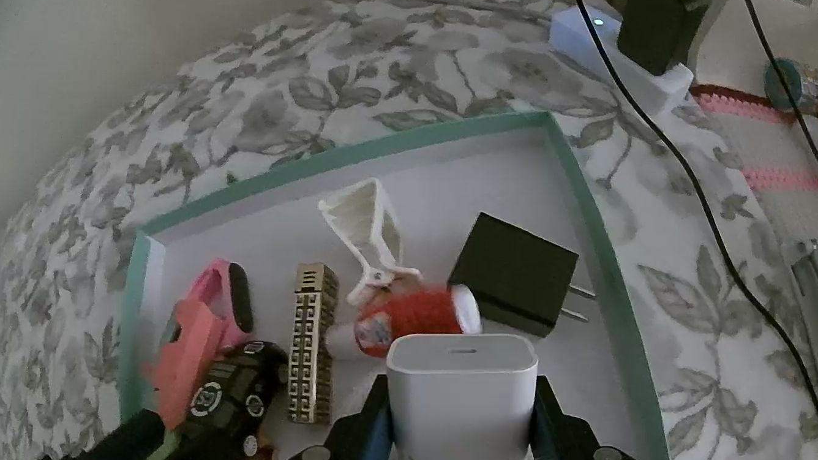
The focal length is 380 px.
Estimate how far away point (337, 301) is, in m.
0.20
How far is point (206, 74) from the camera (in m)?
0.30
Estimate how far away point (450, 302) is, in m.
0.14
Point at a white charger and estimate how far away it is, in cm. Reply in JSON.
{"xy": [461, 394], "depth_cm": 9.7}
